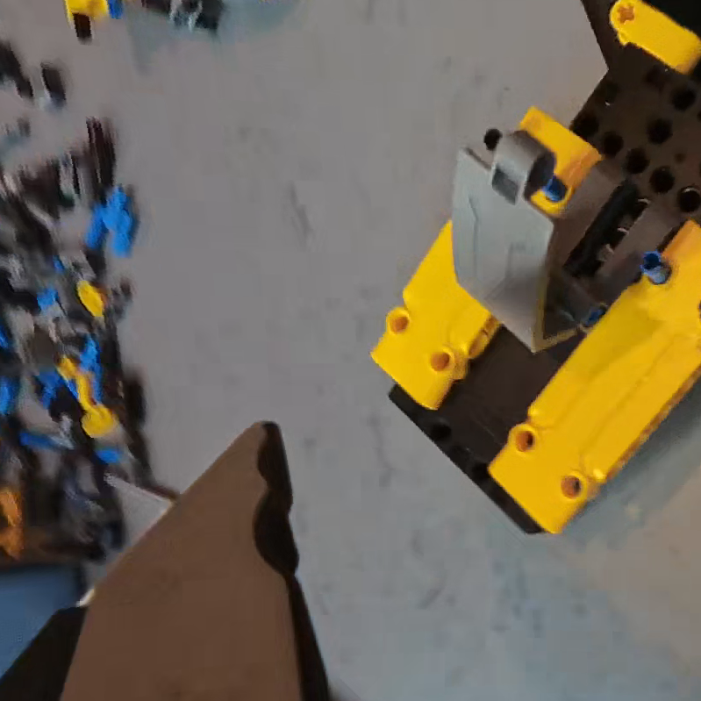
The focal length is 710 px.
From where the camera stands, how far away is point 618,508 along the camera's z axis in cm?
17.4

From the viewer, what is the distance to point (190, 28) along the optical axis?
304mm

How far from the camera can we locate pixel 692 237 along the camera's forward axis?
14.5cm

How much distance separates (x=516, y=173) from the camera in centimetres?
13.3

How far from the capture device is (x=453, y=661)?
0.655ft

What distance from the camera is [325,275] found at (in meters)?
0.25

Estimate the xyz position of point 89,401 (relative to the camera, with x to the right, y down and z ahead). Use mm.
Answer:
(-96, 25, 311)

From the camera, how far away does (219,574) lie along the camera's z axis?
95 mm

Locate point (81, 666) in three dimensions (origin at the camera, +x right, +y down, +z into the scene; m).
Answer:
(-0.029, 0.036, 0.083)

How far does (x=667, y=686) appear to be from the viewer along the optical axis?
0.16 meters

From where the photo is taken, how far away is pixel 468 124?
0.729ft
